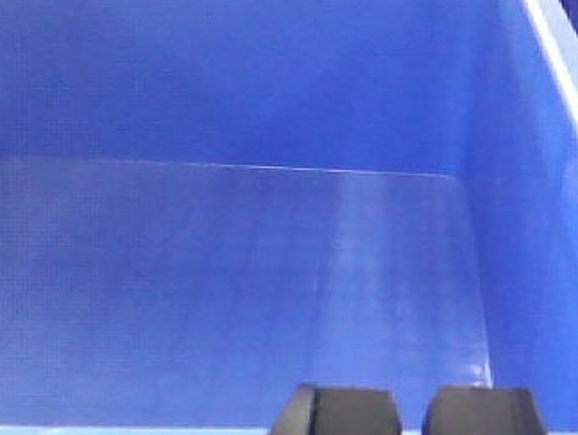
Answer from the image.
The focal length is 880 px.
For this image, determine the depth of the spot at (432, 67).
Somewhere near 51.2 centimeters.

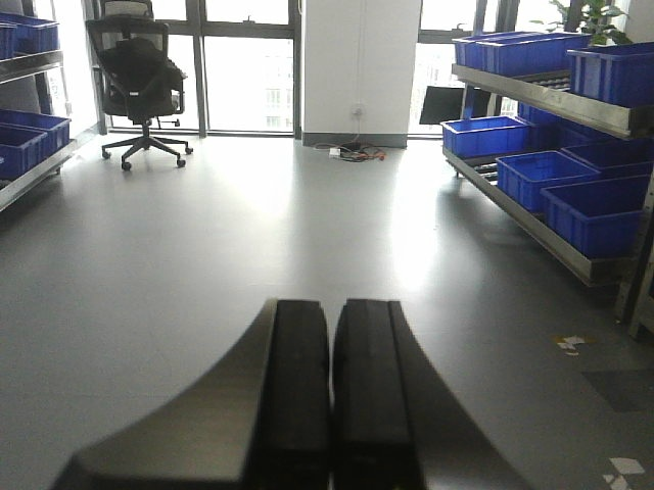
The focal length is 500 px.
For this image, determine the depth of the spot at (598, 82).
Somewhere near 174.1 centimeters.

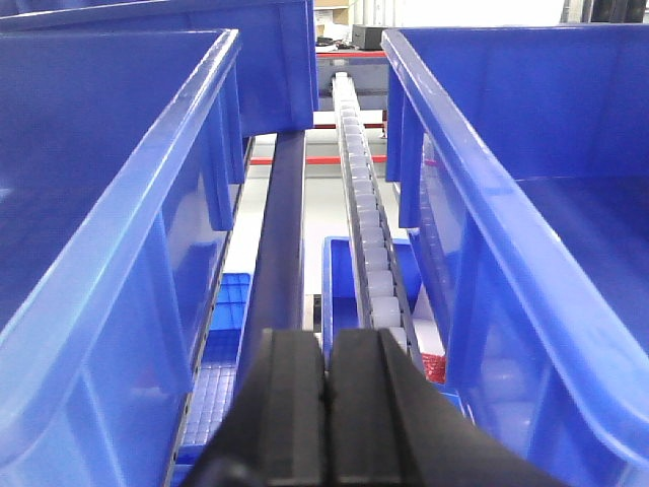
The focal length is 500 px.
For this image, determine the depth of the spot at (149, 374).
Somewhere near 24.9 centimeters.

